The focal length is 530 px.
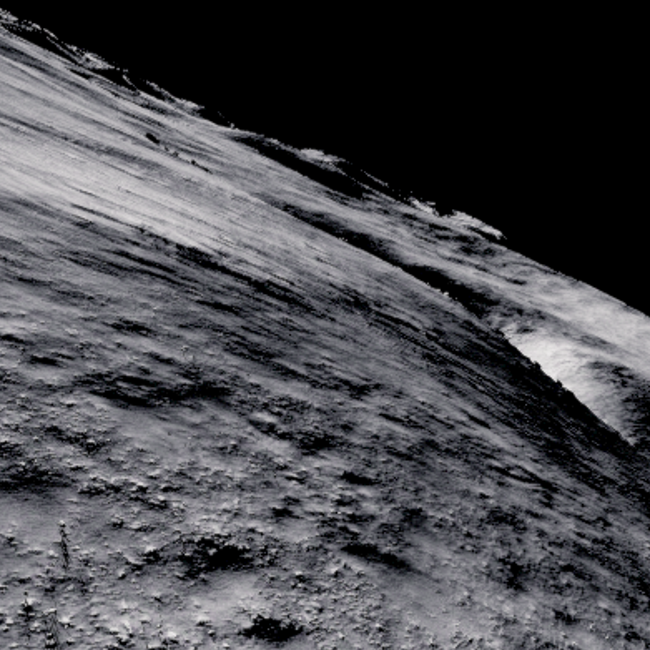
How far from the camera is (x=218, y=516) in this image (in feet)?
20.4

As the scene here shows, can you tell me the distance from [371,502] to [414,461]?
2.90 metres

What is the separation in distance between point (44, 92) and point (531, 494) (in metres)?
56.9

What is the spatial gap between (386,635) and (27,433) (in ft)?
15.7

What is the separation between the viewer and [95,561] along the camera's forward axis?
479 centimetres

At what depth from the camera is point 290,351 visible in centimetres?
1372

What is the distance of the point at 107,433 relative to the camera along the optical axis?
22.1ft

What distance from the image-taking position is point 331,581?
240 inches

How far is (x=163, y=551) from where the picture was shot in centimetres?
530

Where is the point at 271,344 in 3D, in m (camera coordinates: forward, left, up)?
(13.46, 1.34, -0.57)

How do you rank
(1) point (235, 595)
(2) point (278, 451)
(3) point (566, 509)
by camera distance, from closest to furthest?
(1) point (235, 595) < (2) point (278, 451) < (3) point (566, 509)

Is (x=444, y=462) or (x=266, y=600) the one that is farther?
(x=444, y=462)

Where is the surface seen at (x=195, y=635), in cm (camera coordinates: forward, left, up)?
(449, 119, -285)

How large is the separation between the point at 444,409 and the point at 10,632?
14054 millimetres

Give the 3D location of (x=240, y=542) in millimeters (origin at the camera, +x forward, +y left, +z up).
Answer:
(5969, 1003, -2587)

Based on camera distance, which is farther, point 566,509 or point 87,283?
point 566,509

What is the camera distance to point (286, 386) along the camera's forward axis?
37.3ft

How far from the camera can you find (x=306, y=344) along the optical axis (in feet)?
49.1

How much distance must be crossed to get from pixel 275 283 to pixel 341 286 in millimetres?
6676

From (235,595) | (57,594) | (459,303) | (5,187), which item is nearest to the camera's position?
(57,594)

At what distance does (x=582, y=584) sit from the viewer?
393 inches

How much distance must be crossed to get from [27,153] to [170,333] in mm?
15036

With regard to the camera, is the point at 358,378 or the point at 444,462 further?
the point at 358,378
